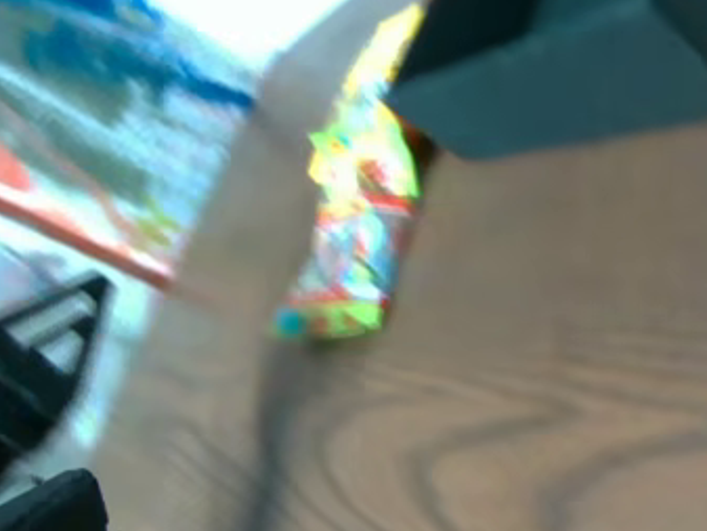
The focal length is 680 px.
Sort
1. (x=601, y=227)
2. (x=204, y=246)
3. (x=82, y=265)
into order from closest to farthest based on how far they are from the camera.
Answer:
(x=601, y=227)
(x=204, y=246)
(x=82, y=265)

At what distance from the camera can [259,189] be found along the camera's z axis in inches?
32.87

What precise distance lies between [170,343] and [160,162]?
0.336 meters

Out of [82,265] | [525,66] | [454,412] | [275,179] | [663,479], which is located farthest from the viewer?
[82,265]

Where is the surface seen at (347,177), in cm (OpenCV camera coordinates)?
(-0.3, -7.0, 54.6)

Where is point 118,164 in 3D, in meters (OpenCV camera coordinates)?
(-0.339, -0.147, 1.034)

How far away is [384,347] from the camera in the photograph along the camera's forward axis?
43.5 centimetres

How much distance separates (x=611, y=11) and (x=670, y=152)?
0.084 meters

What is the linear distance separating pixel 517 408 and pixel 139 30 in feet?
3.109

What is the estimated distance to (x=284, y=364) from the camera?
0.552 metres

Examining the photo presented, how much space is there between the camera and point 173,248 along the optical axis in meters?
1.052

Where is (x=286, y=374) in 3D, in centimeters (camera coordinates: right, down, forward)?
(-5.0, 8.5, 53.8)

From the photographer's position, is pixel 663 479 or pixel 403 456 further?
pixel 403 456

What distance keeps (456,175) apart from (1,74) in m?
0.785

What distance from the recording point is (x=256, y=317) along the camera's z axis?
2.127 feet

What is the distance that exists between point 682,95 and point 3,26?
977 mm

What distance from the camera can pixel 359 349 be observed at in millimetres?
459

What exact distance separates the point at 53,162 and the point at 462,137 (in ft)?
2.526

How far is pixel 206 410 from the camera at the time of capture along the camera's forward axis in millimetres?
649

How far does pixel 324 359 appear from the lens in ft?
1.625

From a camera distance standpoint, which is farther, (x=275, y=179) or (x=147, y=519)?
(x=275, y=179)

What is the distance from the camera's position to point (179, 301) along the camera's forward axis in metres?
0.903

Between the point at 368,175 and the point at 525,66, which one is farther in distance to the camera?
the point at 368,175
